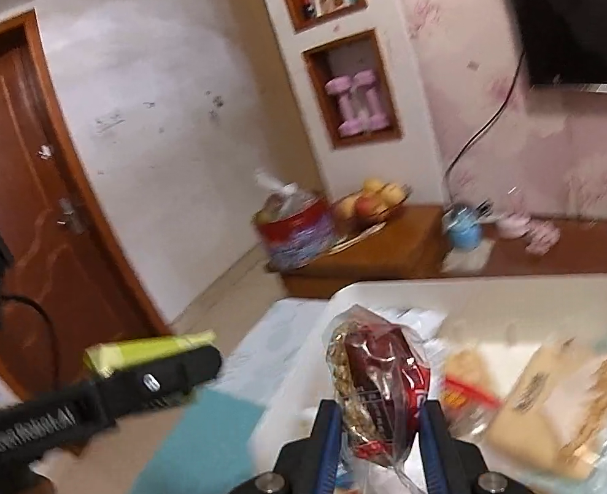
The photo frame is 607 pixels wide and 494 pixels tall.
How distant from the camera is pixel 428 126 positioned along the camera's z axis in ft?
3.782

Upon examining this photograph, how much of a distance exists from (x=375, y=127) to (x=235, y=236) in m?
1.466

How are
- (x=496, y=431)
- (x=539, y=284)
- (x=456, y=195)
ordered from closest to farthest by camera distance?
(x=496, y=431) < (x=539, y=284) < (x=456, y=195)

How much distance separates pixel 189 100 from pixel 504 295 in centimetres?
229.8

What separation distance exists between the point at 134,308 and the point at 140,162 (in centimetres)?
81.7

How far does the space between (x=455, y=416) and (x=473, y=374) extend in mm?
54

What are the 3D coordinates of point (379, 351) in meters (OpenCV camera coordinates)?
(0.024, 0.033, 0.115)

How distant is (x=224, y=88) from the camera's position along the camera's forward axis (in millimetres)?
2397

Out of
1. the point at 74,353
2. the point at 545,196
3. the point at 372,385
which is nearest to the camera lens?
the point at 372,385

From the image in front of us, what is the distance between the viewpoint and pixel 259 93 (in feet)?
8.672

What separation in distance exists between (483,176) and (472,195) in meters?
0.093

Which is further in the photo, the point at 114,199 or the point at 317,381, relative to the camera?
the point at 114,199

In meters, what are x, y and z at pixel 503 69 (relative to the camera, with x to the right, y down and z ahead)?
(0.592, -0.601, 0.986)

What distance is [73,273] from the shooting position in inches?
70.45

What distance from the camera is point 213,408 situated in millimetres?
452

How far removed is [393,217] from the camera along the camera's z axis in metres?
1.224

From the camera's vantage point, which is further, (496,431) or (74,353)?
(74,353)

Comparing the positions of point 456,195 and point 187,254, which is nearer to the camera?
point 456,195

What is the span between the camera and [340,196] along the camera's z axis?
4.812ft

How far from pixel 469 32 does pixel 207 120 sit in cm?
174.2

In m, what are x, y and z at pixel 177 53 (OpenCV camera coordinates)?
(-0.841, -1.242, 2.080)

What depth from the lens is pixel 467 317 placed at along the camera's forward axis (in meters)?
0.367

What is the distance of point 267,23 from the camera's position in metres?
2.644
